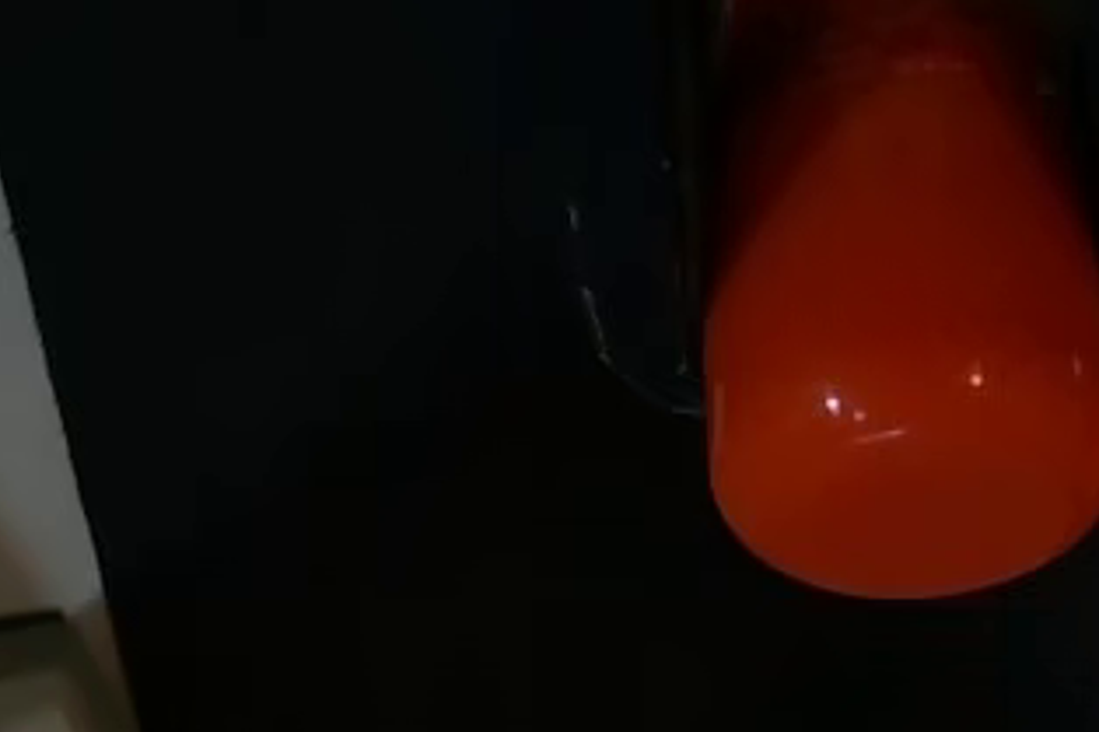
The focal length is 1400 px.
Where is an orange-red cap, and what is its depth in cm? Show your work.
Pixel: (908, 351)
Endpoints: (721, 237), (1081, 215)
Size in the image = √((1081 - 721)² + (237 - 215)²) = 361 px
Physical size ≈ 2.0 cm
Depth = focal length × physical size / size in the image = 1400 × 2.0 / 361 = 7.8 cm
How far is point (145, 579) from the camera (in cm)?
73.9
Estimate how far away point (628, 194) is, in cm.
7.6
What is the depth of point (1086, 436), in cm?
7.4
